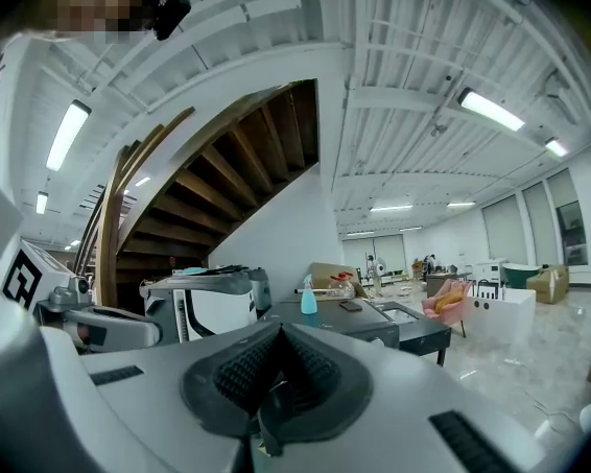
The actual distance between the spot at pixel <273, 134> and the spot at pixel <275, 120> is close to 14 cm.
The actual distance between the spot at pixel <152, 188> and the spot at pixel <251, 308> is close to 117 cm.
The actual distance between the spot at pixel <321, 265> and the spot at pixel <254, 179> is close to 136 cm.
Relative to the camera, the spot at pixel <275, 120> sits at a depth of 130 cm.
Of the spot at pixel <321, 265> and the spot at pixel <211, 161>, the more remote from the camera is the spot at pixel <321, 265>.
